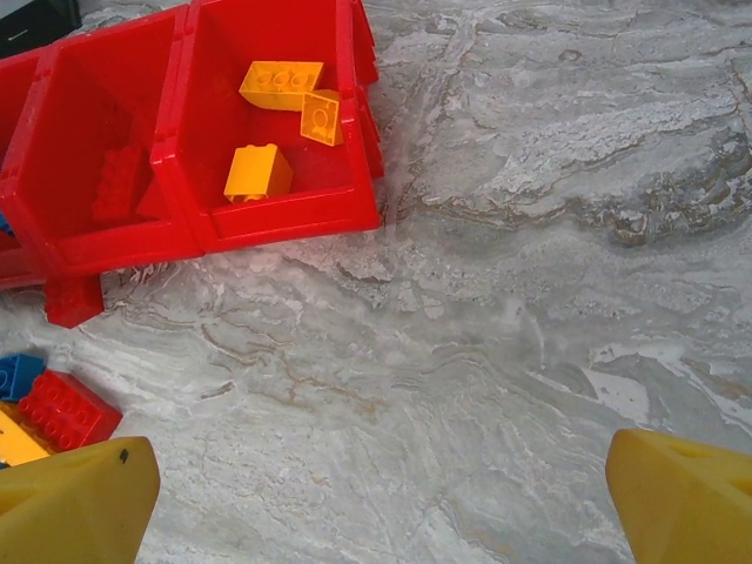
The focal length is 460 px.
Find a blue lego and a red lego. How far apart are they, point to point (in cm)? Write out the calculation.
Blue lego: at (19, 369), depth ≈ 31.7 cm
Red lego: at (72, 416), depth ≈ 29.4 cm
Offset across the image ≈ 5.9 cm
Depth offset = 31.7 - 29.4 = 2.3 cm
Distance = √(offset across the image² + depth offset²) = √(5.9² + 2.3²) = 6.3 cm
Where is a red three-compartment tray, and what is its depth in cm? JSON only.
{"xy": [134, 99], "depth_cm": 38.7}
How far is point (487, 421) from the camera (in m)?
0.249
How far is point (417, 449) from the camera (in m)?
0.253
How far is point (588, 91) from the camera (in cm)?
30.8
